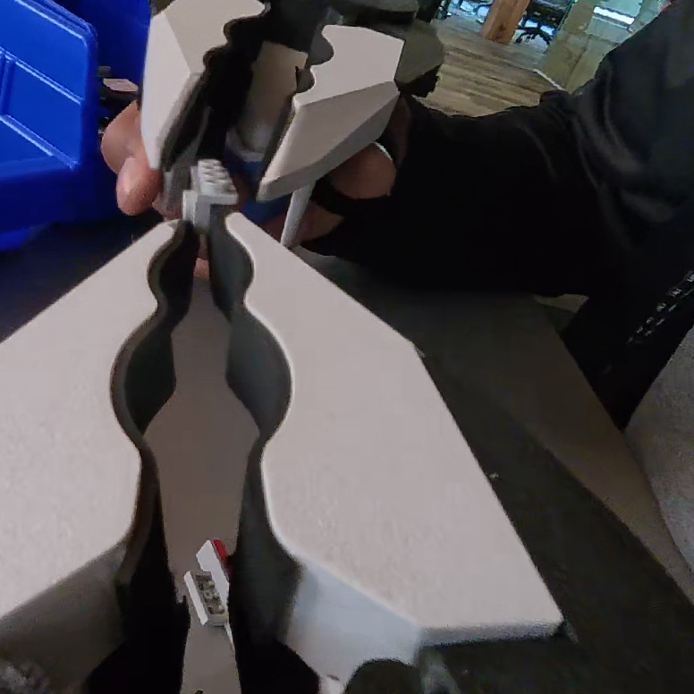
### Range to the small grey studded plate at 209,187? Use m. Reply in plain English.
Around 0.140 m.

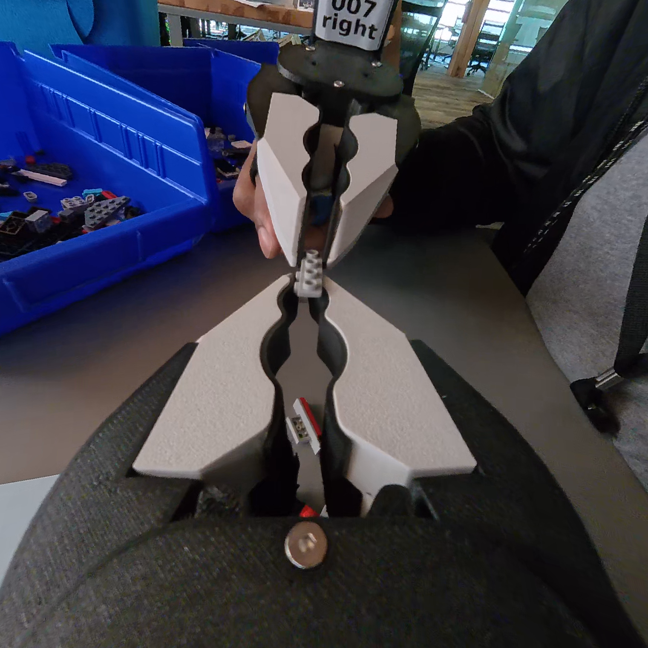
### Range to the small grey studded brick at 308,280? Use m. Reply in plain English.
Around 0.121 m.

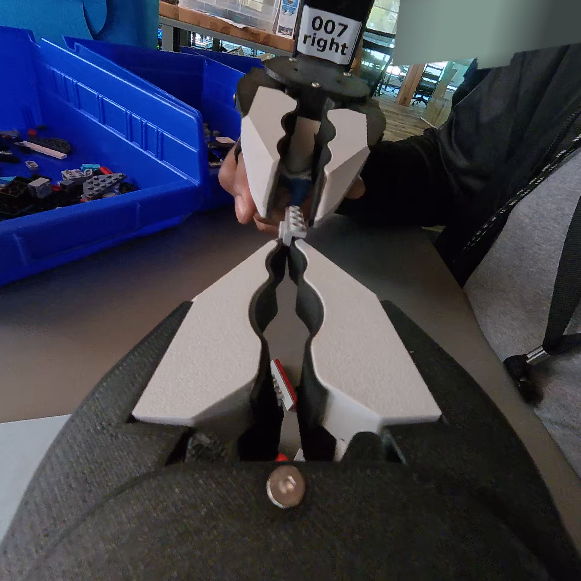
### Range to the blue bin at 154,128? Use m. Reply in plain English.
Around 0.273 m.

